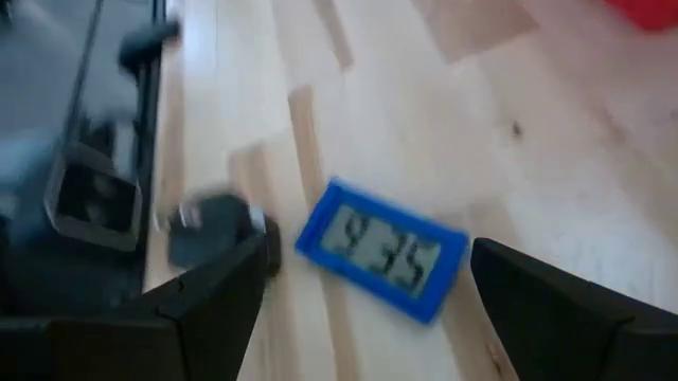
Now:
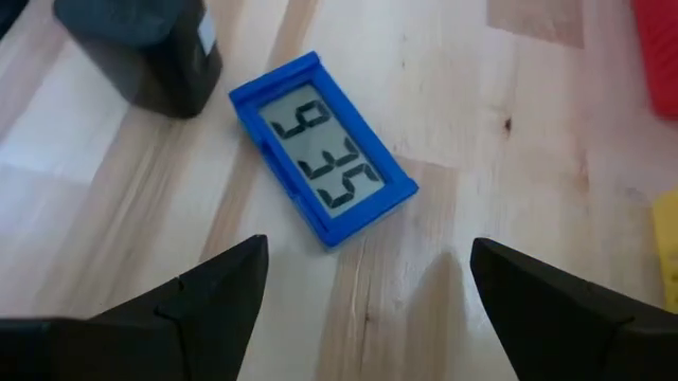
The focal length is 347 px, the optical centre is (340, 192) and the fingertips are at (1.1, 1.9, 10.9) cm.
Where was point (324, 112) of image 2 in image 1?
[364, 219]
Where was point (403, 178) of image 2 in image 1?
[449, 235]
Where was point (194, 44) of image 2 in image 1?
[255, 232]
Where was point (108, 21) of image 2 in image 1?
[200, 252]
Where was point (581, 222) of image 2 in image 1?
[642, 171]
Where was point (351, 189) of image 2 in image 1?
[418, 266]
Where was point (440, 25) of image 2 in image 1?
[412, 90]
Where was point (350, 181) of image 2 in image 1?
[414, 260]
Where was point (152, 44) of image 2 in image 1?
[228, 249]
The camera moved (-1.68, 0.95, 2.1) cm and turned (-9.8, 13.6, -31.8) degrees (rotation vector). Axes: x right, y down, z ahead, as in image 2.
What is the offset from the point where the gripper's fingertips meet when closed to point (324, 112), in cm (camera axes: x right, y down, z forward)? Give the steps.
In image 1: (364, 219)
Lens distortion: small
With the camera's turn undone = (364, 219) rotated by (9.8, -13.6, 31.8) degrees = (283, 148)
Shift in x = 283 − 324 = -41 px
Pixels from centre = 283 − 340 = -57 px
Depth = (focal length × move right − pixels from centre × move ahead) ÷ shift = (347 × (-1.68) − (-57) × 2.1) ÷ (-41) = (-582.96 − (-119.7)) ÷ (-41) = -463.26 ÷ (-41) = 11.3 cm
Right of the camera = (x − centre x) × depth ÷ focal length = (324 − 340) × 11.3 ÷ 347 = -0.5 cm
Down from the camera = (y − centre y) × depth ÷ focal length = (112 − 192) × 11.3 ÷ 347 = -2.6 cm
Offset = (right, down, depth) − fingertips = (-0.5, -2.6, 11.3) − (1.1, 1.9, 10.9) = (-1.6, -4.5, 0.4) cm
If I closed now, would that point be between the fingertips? no
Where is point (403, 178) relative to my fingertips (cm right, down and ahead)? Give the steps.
In image 1: (449, 235)
Lens distortion: small
With the camera's turn undone = (449, 235) rotated by (9.8, -13.6, 31.8) degrees = (345, 204)
Shift in x = 345 − 403 = -58 px
Pixels from centre = 345 − 340 = 5 px
Depth = (focal length × move right − pixels from centre × move ahead) ÷ shift = (347 × (-1.68) − 5 × 2.1) ÷ (-58) = (-582.96 − 10.5) ÷ (-58) = -593.46 ÷ (-58) = 10.2 cm
Right of the camera = (x − centre x) × depth ÷ focal length = (403 − 340) × 10.2 ÷ 347 = 1.9 cm
Down from the camera = (y − centre y) × depth ÷ focal length = (178 − 192) × 10.2 ÷ 347 = -0.4 cm
Offset = (right, down, depth) − fingertips = (1.9, -0.4, 10.2) − (1.1, 1.9, 10.9) = (0.8, -2.3, -0.7) cm
If I closed now, would that point be between the fingertips? no
